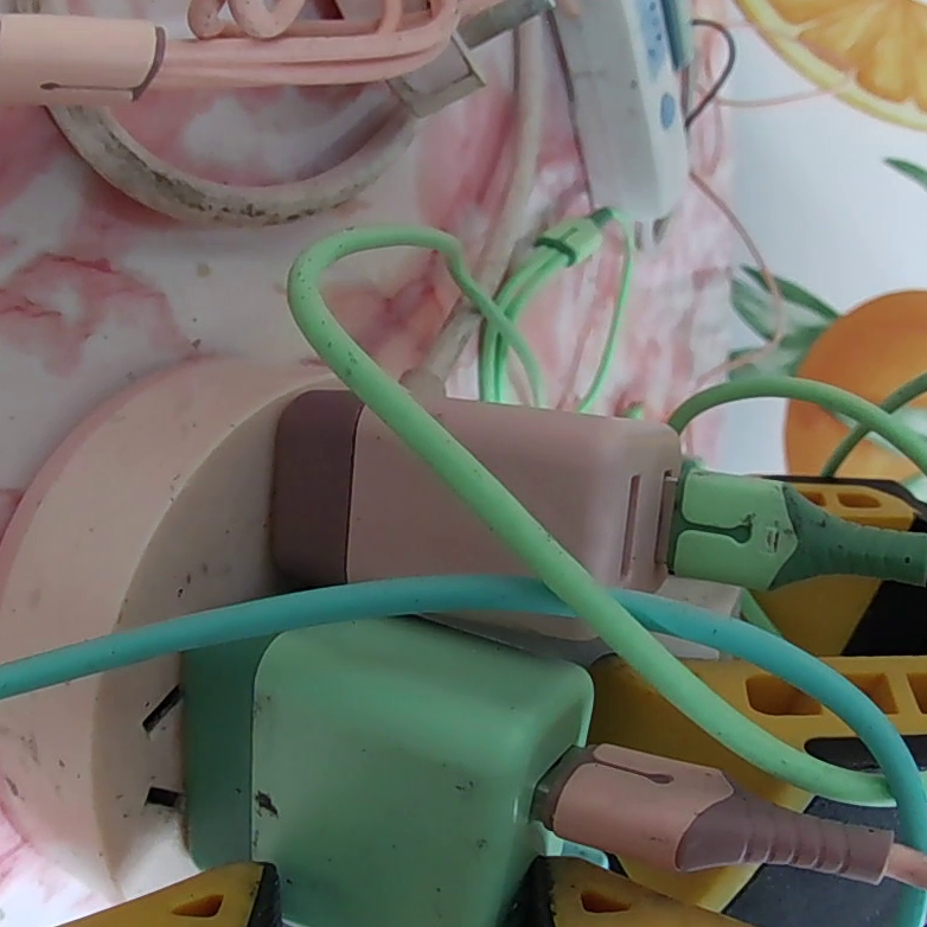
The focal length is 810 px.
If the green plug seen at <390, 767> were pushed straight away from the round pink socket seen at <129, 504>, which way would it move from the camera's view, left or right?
right
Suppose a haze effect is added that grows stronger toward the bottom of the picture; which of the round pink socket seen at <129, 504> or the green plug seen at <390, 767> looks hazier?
the green plug
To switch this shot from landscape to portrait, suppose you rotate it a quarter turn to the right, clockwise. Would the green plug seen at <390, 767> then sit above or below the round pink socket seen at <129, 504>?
below
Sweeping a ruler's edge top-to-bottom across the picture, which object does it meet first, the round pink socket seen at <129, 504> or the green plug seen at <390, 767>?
the round pink socket
